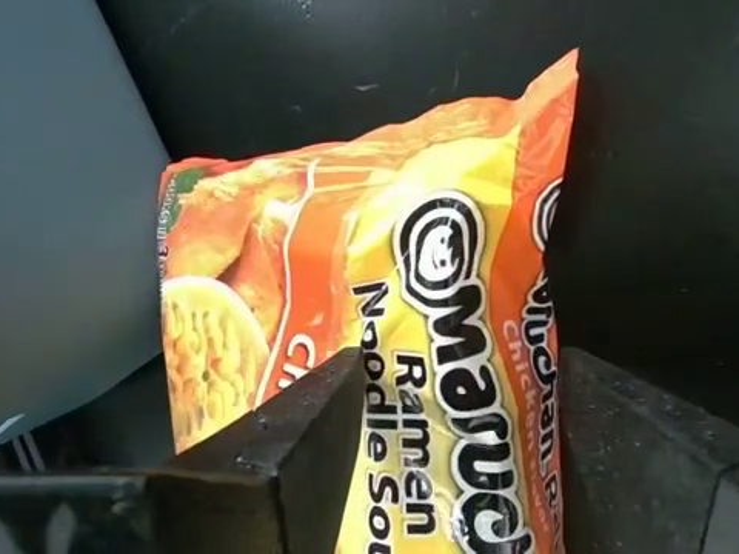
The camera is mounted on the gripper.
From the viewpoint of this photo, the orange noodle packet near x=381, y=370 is 10 centimeters away.
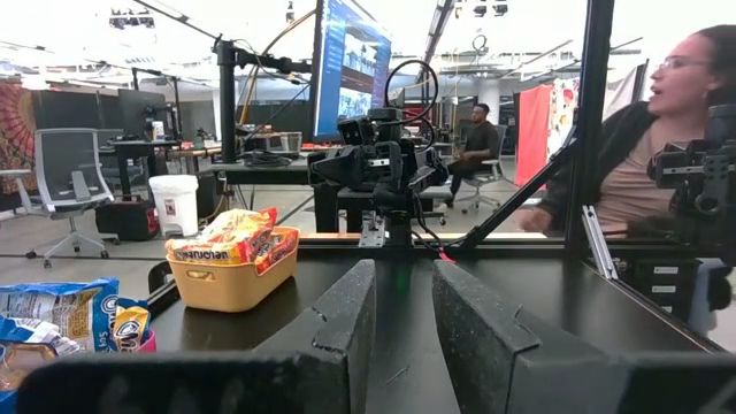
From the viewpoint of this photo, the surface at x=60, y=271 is 277 centimeters away.
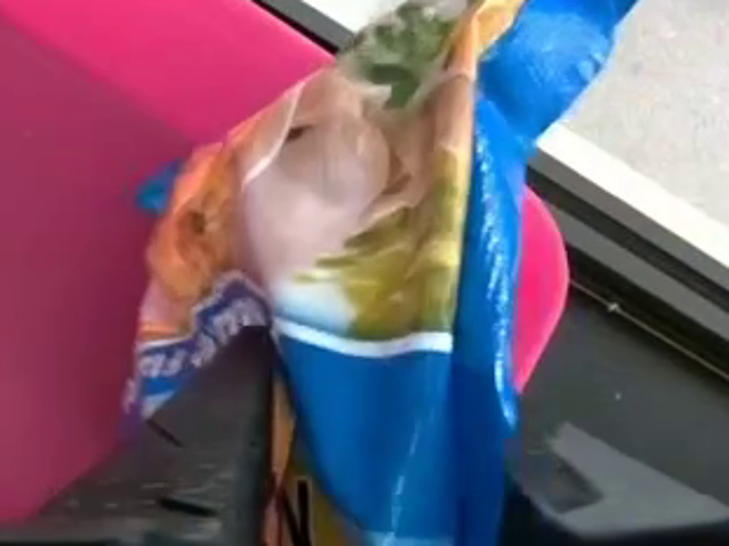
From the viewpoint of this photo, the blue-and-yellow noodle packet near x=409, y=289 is 8 centimeters away.
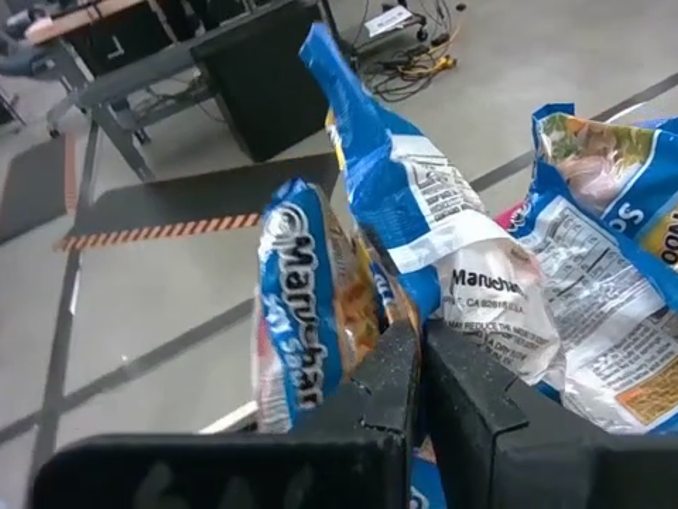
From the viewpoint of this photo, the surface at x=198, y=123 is 305 centimeters away.
